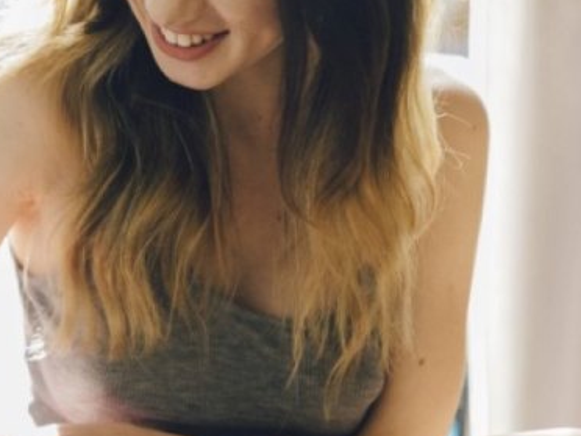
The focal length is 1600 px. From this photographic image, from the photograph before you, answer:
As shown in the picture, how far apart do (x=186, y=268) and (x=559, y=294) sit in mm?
1334

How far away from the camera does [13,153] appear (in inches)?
54.0

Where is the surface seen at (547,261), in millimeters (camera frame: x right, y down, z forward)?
(399, 68, 2588)

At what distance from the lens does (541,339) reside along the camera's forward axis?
2603 mm

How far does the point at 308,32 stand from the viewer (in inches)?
52.3

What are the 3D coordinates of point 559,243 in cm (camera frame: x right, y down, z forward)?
(42, 4, 259)

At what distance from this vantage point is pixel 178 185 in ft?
4.50

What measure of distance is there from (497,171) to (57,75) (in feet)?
4.37

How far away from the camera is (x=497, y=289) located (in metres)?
2.62

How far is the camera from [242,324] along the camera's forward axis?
136cm

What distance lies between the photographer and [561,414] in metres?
2.62

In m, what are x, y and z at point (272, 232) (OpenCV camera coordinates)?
(-0.02, 0.01, 1.42)

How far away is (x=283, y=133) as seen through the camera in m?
1.42

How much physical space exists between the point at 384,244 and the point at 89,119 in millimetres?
273

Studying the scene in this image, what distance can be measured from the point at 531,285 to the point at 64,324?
1359mm

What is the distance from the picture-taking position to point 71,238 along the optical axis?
1.37 m

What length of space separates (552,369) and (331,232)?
132 centimetres

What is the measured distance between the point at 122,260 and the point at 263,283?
0.13 meters
